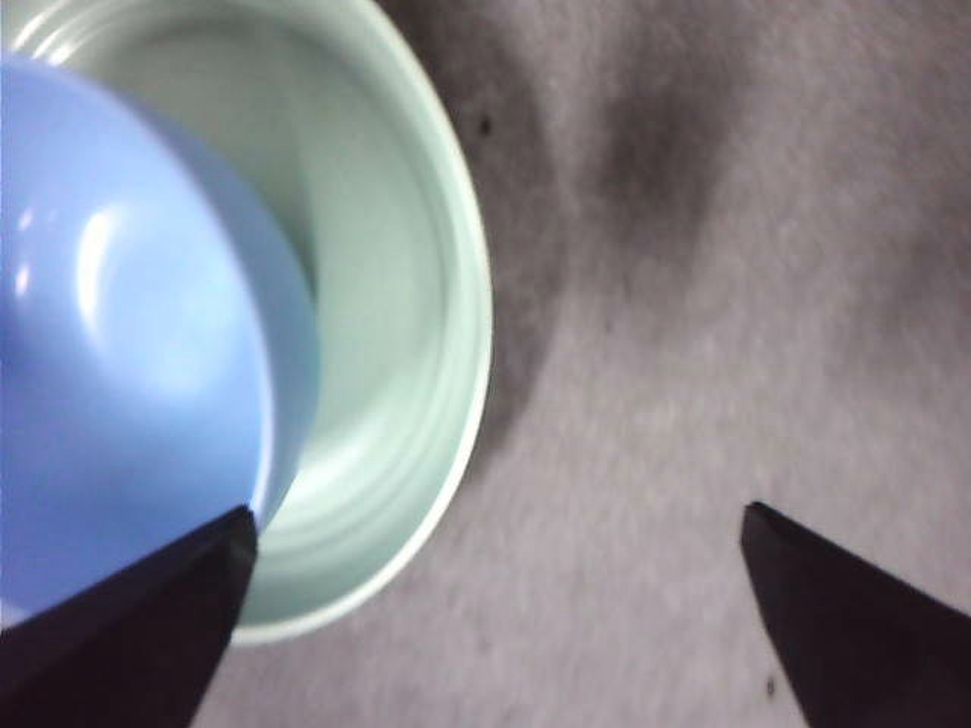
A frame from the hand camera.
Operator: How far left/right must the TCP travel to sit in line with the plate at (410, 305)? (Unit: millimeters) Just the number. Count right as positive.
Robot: -25
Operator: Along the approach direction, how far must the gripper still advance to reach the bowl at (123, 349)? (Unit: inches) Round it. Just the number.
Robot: 4
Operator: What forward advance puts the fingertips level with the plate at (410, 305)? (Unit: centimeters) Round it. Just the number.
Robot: 8
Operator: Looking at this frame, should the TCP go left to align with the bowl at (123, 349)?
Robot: yes
